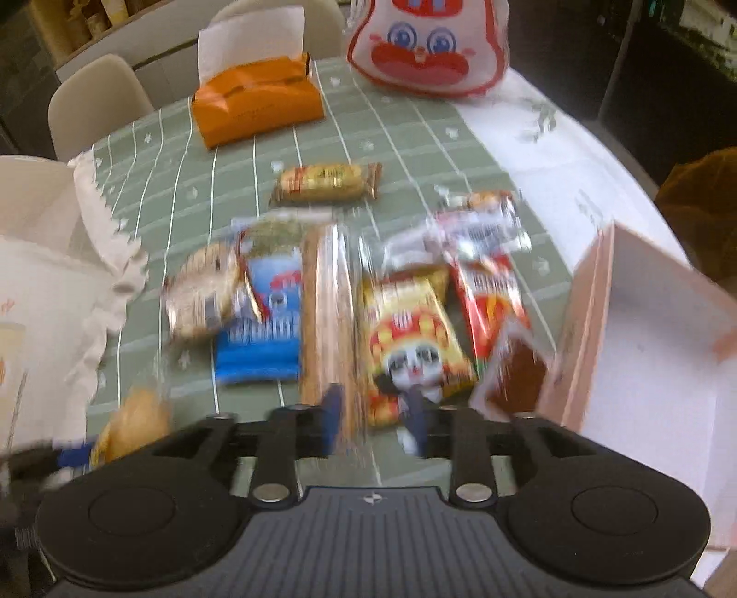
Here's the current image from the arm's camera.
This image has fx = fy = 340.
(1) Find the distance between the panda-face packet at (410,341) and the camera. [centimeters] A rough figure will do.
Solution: 21 centimeters
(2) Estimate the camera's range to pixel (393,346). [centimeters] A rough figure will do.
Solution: 21 centimeters
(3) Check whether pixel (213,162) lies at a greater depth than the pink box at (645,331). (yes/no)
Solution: Yes
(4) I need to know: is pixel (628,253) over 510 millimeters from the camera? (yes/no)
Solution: No
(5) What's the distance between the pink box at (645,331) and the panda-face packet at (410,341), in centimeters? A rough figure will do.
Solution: 21 centimeters
